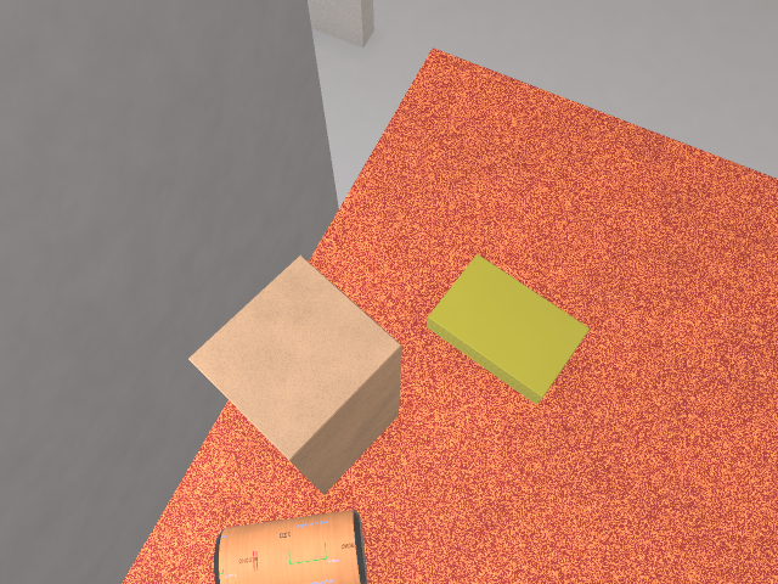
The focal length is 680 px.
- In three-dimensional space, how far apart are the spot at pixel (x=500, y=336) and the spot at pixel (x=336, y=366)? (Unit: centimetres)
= 25.9
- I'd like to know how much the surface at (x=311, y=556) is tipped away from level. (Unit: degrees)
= 2
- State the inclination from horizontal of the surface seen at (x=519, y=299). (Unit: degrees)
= 0
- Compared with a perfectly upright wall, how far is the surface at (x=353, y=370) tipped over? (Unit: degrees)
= 90
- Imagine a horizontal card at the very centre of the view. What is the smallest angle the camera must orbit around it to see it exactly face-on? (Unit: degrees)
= 22
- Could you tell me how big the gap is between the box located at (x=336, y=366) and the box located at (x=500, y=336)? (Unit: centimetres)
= 8.6
